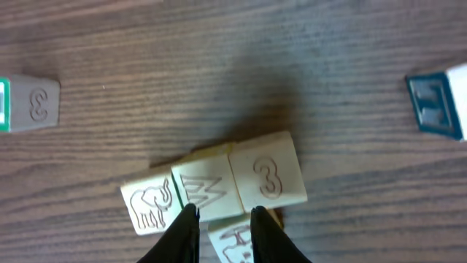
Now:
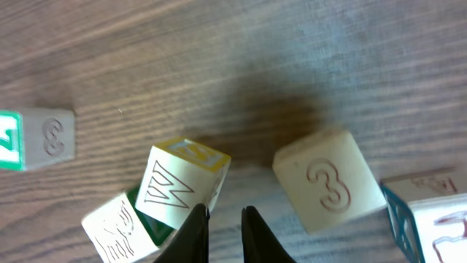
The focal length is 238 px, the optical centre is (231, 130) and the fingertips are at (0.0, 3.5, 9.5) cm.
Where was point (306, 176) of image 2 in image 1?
[252, 167]
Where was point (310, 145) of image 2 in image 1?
[263, 143]
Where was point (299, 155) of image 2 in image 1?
[251, 150]
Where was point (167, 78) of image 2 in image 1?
[149, 63]
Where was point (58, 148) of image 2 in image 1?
[41, 115]
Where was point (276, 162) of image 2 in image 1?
[233, 152]
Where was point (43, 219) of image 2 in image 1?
[22, 178]
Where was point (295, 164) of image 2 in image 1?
[247, 157]
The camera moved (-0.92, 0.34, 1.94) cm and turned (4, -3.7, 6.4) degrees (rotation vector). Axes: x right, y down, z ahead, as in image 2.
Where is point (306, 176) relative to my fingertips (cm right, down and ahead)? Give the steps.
Match in image 1: (252, 167)
Lens distortion: small
Without the rotation = (252, 167) rotated by (-4, 3.7, -6.4) degrees = (273, 181)
Shift in x = 273 - 306 = -33 px
Pixels from centre = 273 - 231 = 42 px
Depth = (focal length · move right - pixels from centre · move ahead) / shift = (238 · (-0.92) - 42 · 1.94) / (-33) = (-218.96 - 81.48) / (-33) = -300.44 / (-33) = 9.1 cm
Right of the camera = (x - centre x) · depth / focal length = (306 - 231) · 9.1 / 238 = 2.9 cm
Down from the camera = (y - centre y) · depth / focal length = (176 - 130) · 9.1 / 238 = 1.8 cm
Offset = (right, down, depth) - fingertips = (2.9, 1.8, 9.1) - (0.0, 3.5, 9.5) = (2.9, -1.7, -0.4) cm
Would the fingertips close on that exact spot? maybe
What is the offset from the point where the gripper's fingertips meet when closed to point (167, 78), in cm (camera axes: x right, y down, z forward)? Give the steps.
Match in image 1: (149, 63)
Lens distortion: small
Without the rotation = (149, 63) rotated by (-4, 3.7, -6.4) degrees = (161, 90)
Shift in y = 90 - 78 = 12 px
Pixels from centre = 90 - 130 = -40 px
Depth = (focal length · move down - pixels from centre · move ahead) / shift = (238 · 0.34 - (-40) · 1.94) / 12 = (80.92 - (-77.6)) / 12 = 158.52 / 12 = 13.2 cm
Right of the camera = (x - centre x) · depth / focal length = (167 - 231) · 13.2 / 238 = -3.5 cm
Down from the camera = (y - centre y) · depth / focal length = (78 - 130) · 13.2 / 238 = -2.9 cm
Offset = (right, down, depth) - fingertips = (-3.5, -2.9, 13.2) - (0.0, 3.5, 9.5) = (-3.5, -6.4, 3.7) cm
Would the fingertips close on that exact spot? no
